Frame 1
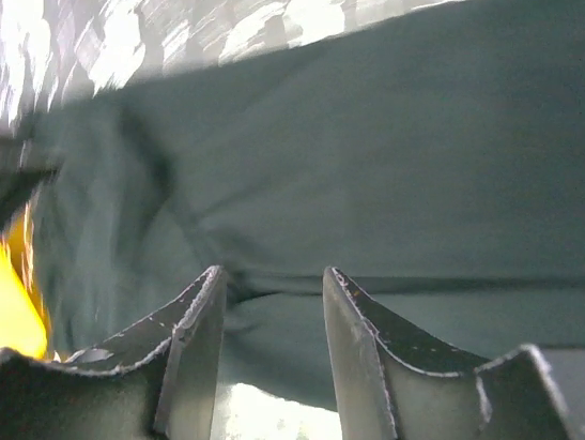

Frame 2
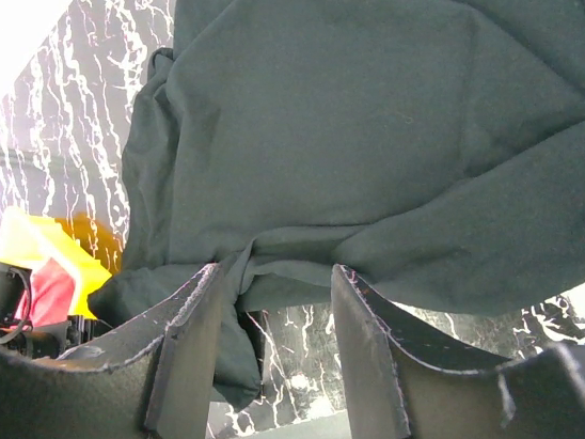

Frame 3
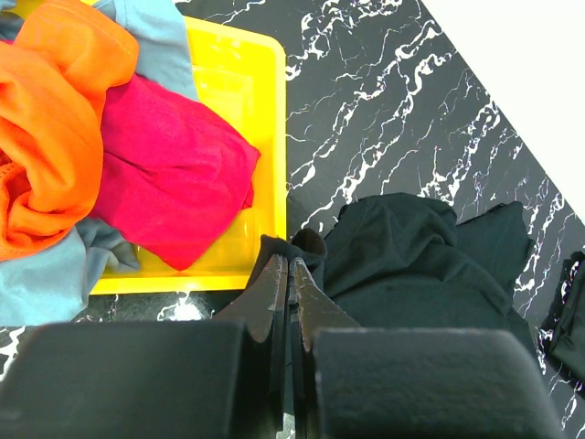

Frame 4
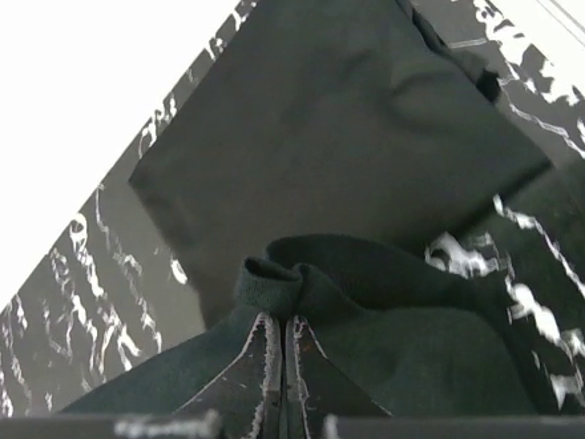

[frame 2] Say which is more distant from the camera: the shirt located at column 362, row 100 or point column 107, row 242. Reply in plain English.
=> As for the shirt located at column 362, row 100 and point column 107, row 242, the farther away is point column 107, row 242.
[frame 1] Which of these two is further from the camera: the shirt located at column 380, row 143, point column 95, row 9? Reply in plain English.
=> Between the shirt located at column 380, row 143 and point column 95, row 9, the greater distance from the camera belongs to point column 95, row 9.
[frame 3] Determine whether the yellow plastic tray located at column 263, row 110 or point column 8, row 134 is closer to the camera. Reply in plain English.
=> Comparing the yellow plastic tray located at column 263, row 110 and point column 8, row 134, the smaller distance from the camera belongs to point column 8, row 134.
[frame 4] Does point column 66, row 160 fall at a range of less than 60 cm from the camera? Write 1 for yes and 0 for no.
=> 1
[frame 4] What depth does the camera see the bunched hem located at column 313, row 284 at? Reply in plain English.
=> The bunched hem located at column 313, row 284 appears at a camera distance of 16.2 cm.
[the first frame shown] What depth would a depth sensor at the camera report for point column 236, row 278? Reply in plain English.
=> The camera sees point column 236, row 278 at a depth of 32.2 cm.
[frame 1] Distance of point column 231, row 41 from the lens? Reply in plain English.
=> Point column 231, row 41 sits 31.7 cm from the camera.
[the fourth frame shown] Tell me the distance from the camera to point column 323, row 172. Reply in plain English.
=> From the lens, point column 323, row 172 is about 31.6 cm away.
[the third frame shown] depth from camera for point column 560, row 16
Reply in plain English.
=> The photo places point column 560, row 16 at a depth of 44.0 cm.
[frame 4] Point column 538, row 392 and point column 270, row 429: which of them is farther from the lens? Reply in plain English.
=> Depth comparison of point column 538, row 392 and point column 270, row 429: the farther is point column 538, row 392.
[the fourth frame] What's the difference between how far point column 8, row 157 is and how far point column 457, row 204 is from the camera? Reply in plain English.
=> Point column 8, row 157 is more remote from the camera than point column 457, row 204 by 14.4 cm.
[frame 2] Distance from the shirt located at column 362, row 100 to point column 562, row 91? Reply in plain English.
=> distance from point column 562, row 91 to the shirt located at column 362, row 100 is roughly 15.2 cm
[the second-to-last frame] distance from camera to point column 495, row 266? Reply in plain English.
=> The camera is separated from point column 495, row 266 by 53.4 cm.
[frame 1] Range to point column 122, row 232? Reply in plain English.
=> The distance between the lens and point column 122, row 232 is 37.9 cm.
